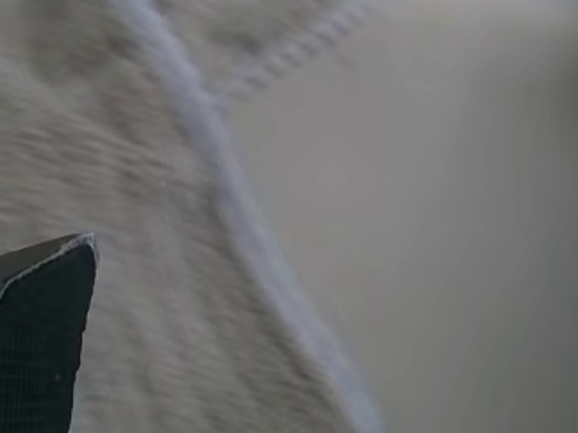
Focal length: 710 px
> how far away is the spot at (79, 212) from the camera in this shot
6.7 in
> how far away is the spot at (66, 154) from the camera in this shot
7.1 in
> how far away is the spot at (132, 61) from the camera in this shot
8.3 in
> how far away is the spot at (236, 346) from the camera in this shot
6.2 in
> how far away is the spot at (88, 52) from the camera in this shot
8.2 in
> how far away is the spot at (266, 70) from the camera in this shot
8.9 in
